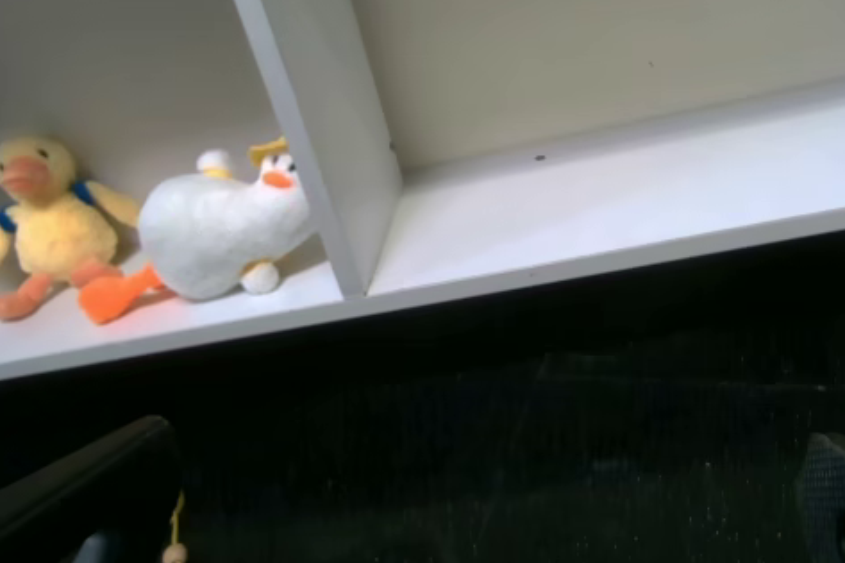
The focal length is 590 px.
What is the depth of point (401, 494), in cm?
31.3
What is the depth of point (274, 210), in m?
0.33
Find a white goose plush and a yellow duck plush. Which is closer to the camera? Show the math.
White goose plush: at (224, 224), depth ~ 33.3 cm
Yellow duck plush: at (54, 222), depth ~ 42.0 cm
Comparison: 33.3 < 42.0
Answer: white goose plush
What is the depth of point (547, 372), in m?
0.36
